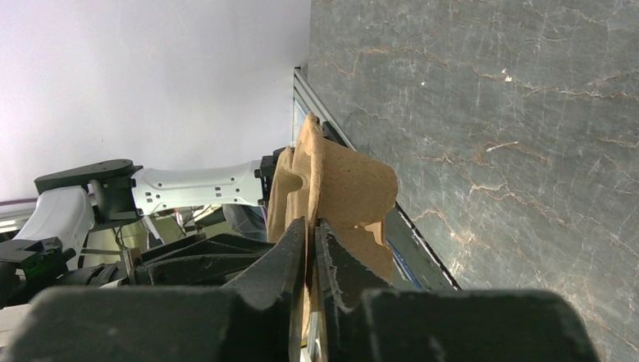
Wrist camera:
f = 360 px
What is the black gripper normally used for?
Grasping and moving objects
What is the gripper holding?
The gripper is holding a brown, cardboard-like object.
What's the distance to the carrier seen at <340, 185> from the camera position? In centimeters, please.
I'd say 16.0 centimeters.
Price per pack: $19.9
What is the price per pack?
$19.9
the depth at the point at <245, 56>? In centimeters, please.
Its depth is about 75.4 centimeters.
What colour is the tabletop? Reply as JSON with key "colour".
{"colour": "dark grey"}
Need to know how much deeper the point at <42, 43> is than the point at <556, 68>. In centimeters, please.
Around 37.6 centimeters deeper.
